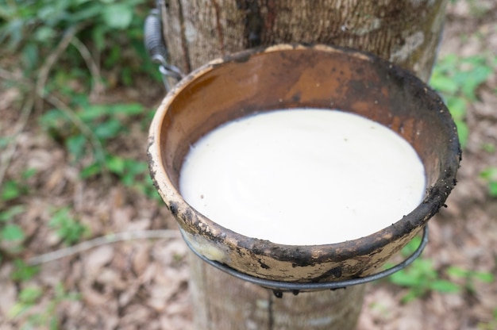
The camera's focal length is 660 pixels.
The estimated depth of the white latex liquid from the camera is 33.0 cm.
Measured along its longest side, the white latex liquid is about 12.0 cm.
